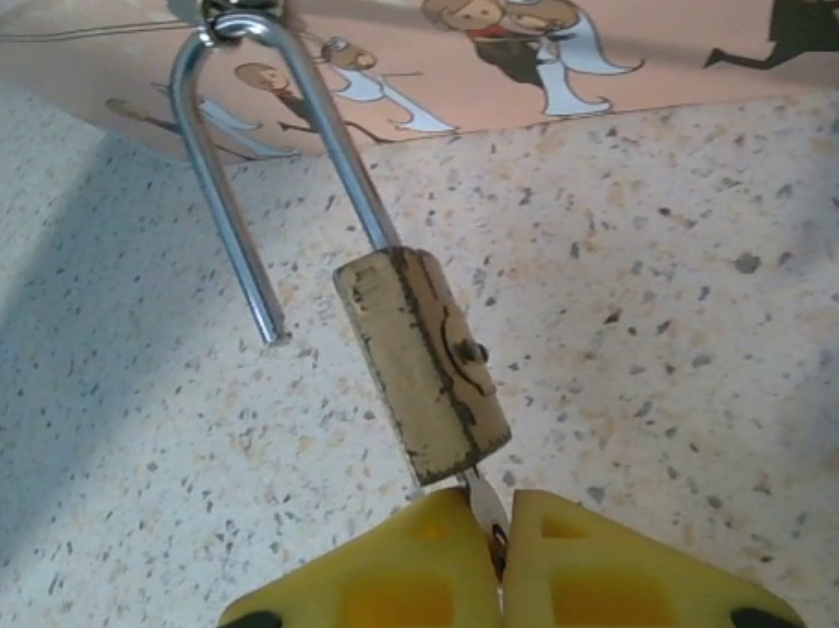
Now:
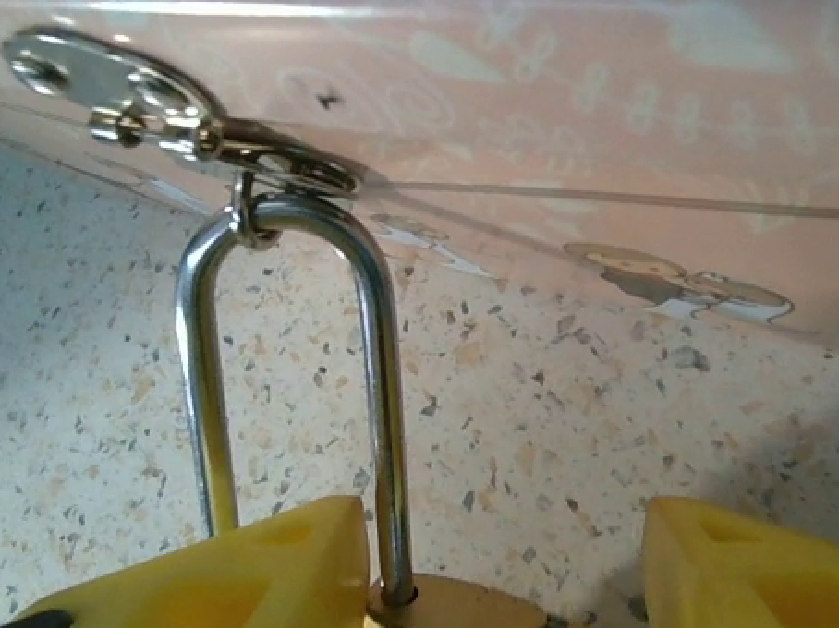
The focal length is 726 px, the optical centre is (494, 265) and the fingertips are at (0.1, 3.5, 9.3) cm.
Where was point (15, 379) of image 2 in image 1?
[188, 336]
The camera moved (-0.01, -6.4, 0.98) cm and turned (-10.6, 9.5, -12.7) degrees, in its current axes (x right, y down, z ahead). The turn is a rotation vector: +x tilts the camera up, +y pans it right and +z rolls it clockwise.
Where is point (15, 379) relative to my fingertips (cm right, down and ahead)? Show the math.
Same point in image 1: (188, 336)
Lens distortion: small
With the camera's turn undone = (188, 336) rotated by (10.6, -9.5, 12.7) degrees = (38, 112)
Disparity in y = 112 - 379 = -267 px
Pixels from centre = 112 - 265 = -153 px
Depth = (focal length * move down - pixels from centre * move ahead) / disparity = (726 * (-6.4) - (-153) * 0.98) / (-267) = (-4646.4 - (-149.94)) / (-267) = -4496.46 / (-267) = 16.8 cm
Right of the camera: about -11.2 cm
Down from the camera: about 2.7 cm
Offset = (right, down, depth) - fingertips = (-11.2, 2.7, 16.8) - (0.1, 3.5, 9.3) = (-11.3, -0.8, 7.5) cm
Is that point where the fingertips would close? no
